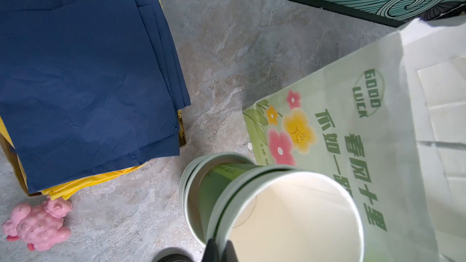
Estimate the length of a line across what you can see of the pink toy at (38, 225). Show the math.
True size ≈ 6.0 cm
Edges: (35, 206), (44, 250)
Size in pixels = sqrt((44 - 35)^2 + (250 - 206)^2) = 45 px
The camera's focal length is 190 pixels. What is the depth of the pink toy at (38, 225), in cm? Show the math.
Depth = focal length * true size / size in pixels = 190 * 6.0 / 45 = 25.3 cm
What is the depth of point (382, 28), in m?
0.51
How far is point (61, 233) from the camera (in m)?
0.26
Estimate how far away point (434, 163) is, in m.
0.12
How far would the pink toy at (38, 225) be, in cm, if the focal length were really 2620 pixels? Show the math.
Depth = focal length * true size / size in pixels = 2620 * 6.0 / 45 = 349.3 cm
